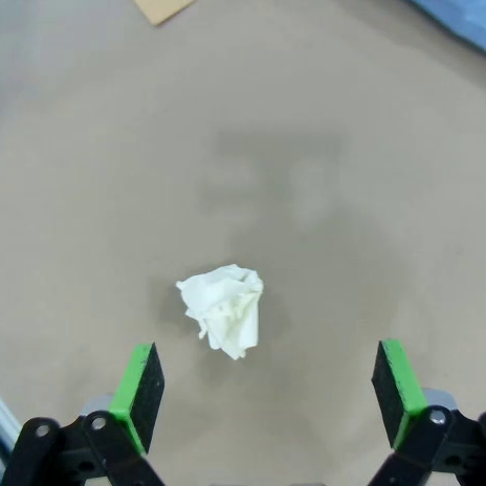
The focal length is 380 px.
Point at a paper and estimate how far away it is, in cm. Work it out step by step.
Location: (223, 309)
Edge pixels: (214, 269), (243, 356)
Span in pixels = √((243 - 214)² + (356 - 269)²) = 92 px
True span ≈ 5.8 cm
Distance from the camera = focal length × true span / span in pixels = 380 × 5.8 / 92 = 24.0 cm
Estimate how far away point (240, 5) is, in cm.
22.2
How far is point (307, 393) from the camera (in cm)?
24.3
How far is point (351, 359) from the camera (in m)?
0.24
